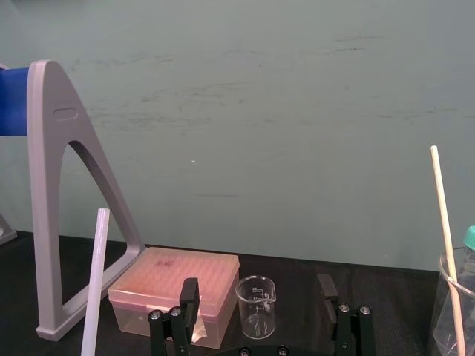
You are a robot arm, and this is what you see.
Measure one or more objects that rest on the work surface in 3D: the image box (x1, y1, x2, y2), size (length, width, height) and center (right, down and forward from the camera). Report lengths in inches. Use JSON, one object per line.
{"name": "small glass beaker", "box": [235, 275, 276, 339], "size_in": [1.5, 1.4, 1.9], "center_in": [0.8, 5.1, 11.4]}

